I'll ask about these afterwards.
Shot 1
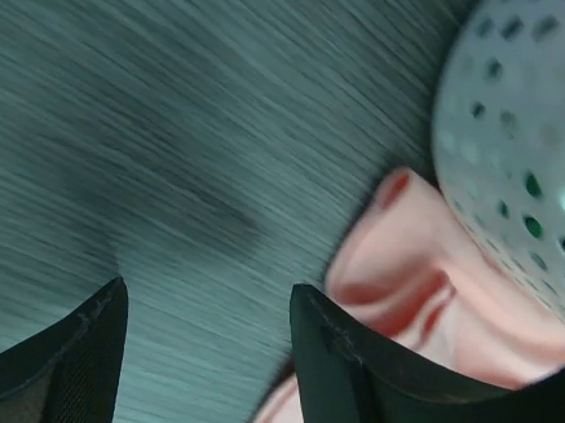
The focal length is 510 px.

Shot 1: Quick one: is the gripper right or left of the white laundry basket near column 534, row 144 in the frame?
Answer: Left
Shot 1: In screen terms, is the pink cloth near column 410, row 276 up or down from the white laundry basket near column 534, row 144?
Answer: Down
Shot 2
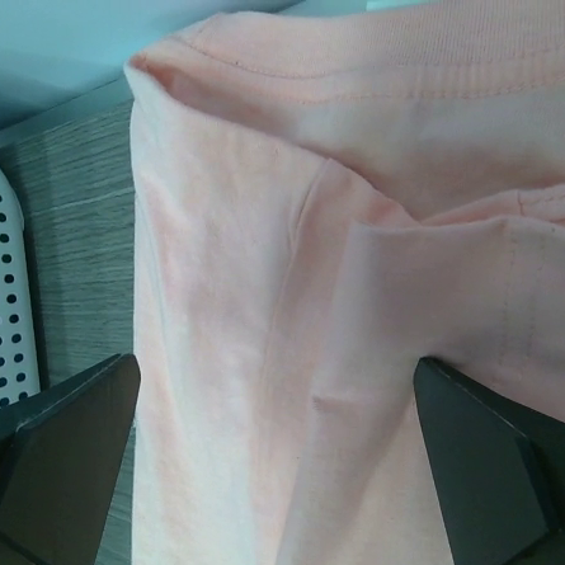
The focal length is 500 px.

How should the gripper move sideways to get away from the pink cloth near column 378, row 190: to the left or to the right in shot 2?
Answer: Left
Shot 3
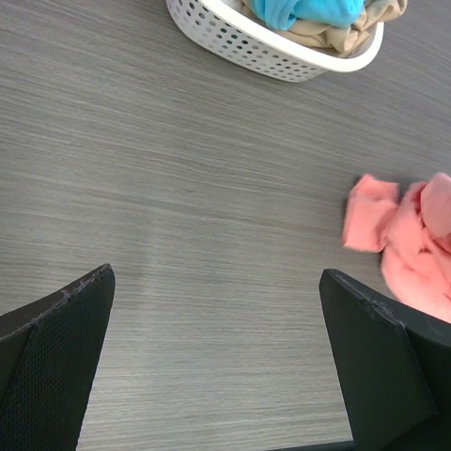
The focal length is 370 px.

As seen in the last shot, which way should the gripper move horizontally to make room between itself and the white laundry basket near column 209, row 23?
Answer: Right
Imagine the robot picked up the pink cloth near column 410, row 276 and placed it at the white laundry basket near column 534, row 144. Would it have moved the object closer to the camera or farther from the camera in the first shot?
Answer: Closer
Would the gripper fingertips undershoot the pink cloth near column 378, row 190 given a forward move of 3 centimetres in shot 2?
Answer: Yes
